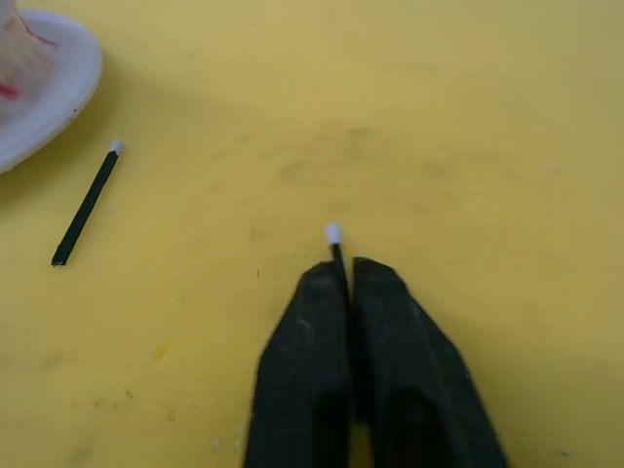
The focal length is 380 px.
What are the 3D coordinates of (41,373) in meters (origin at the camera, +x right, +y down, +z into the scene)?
(-0.064, 0.033, 0.088)

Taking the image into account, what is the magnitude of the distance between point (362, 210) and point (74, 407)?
0.088 metres

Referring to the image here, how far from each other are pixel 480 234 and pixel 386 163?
0.124 feet

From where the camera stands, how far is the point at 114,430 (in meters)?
0.081

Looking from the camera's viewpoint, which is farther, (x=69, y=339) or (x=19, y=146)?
(x=19, y=146)

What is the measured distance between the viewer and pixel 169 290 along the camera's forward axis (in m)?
0.101

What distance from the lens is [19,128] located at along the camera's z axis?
116 mm

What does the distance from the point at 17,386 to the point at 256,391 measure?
2.46 inches

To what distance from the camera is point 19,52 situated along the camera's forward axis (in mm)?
123

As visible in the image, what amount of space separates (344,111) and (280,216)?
2.14 inches

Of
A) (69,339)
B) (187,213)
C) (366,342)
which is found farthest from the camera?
(187,213)

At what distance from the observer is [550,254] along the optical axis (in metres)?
0.107

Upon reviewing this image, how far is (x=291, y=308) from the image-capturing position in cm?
8.3

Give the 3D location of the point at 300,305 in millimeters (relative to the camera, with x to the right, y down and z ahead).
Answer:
(-2, 15, 80)

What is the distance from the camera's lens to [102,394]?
8.5 centimetres

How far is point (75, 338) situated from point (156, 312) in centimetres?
2.0

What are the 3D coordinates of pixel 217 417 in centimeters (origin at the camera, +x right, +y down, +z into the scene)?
(-2.1, 4.0, 8.2)

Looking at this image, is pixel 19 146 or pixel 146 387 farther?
pixel 19 146

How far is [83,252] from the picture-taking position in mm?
107

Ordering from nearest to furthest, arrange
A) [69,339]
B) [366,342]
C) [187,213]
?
[366,342] → [69,339] → [187,213]

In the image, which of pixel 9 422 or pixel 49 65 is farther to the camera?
pixel 49 65

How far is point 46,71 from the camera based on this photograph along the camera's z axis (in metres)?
0.128
